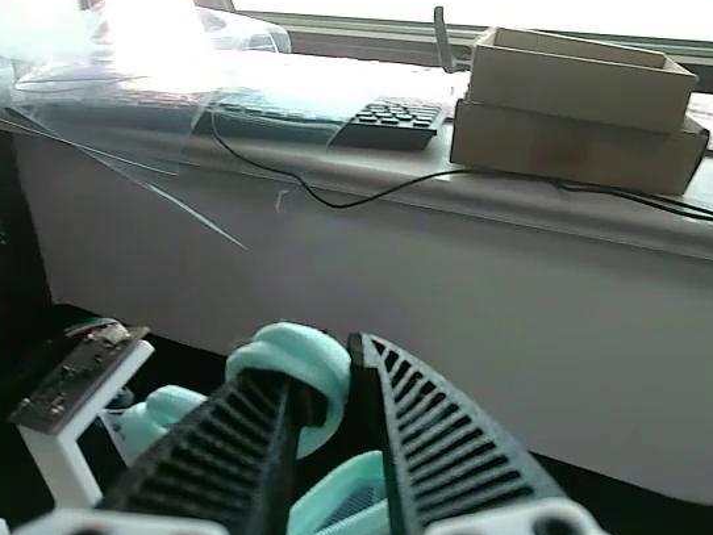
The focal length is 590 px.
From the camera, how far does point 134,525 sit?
76 mm

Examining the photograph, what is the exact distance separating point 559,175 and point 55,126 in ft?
1.420

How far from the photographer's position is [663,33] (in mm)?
838

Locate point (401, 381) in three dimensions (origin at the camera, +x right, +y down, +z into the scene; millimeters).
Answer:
(9, 22, 114)

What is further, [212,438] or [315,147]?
[315,147]

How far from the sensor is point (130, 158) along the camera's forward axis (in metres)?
0.533

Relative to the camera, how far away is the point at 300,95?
1.811 ft

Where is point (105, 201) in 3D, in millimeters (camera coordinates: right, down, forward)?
(-252, -67, 612)

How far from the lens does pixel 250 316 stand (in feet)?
1.958

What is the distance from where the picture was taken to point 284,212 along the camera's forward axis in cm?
52.2

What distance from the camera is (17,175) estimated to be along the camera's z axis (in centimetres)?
67.6

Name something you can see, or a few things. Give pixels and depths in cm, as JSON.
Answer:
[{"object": "sill", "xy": [474, 191], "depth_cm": 43.9}, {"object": "boxes", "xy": [578, 99], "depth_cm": 42.2}]

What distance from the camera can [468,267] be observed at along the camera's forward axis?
475 mm

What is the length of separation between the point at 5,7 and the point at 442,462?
0.722 meters

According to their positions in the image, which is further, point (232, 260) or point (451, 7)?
point (451, 7)

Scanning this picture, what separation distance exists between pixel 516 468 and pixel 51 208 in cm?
66.6

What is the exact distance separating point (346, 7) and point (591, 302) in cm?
70.9

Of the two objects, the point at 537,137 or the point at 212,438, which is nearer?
the point at 212,438
